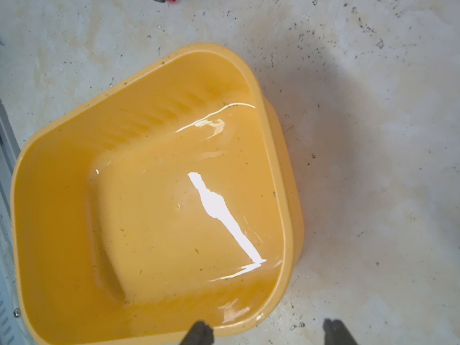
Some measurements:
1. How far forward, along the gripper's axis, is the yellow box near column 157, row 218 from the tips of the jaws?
0.148 m
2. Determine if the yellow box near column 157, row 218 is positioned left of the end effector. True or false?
True
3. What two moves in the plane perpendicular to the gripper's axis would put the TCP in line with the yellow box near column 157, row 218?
Left 0.103 m, down 0.070 m
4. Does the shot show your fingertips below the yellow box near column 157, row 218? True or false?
True
